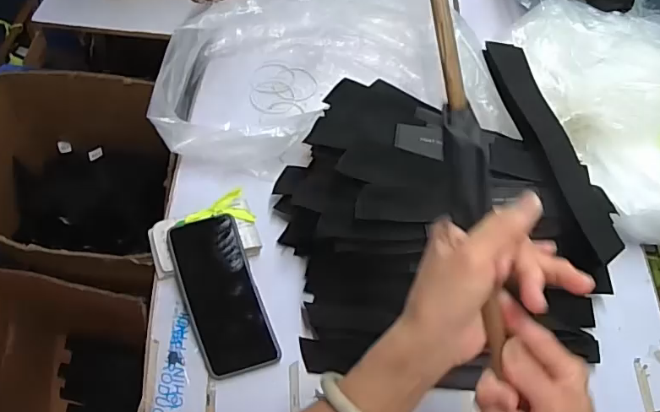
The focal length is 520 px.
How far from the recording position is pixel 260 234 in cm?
58.0

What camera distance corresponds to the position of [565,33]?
58.8 cm

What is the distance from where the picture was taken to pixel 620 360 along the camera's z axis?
52.6 cm

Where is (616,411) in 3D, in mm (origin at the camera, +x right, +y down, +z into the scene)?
(304, 254, 497)

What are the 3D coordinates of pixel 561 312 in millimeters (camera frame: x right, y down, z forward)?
(254, 130, 544)

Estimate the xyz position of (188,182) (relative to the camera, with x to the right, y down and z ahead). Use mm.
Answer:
(-172, -23, 614)

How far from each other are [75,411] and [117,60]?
783 mm

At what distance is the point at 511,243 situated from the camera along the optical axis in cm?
30.4

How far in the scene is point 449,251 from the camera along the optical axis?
30.5 cm

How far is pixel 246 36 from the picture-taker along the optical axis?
721mm

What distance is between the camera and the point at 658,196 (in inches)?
20.84

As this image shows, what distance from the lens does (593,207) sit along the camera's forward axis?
51.7 centimetres

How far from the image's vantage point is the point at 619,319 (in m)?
0.553
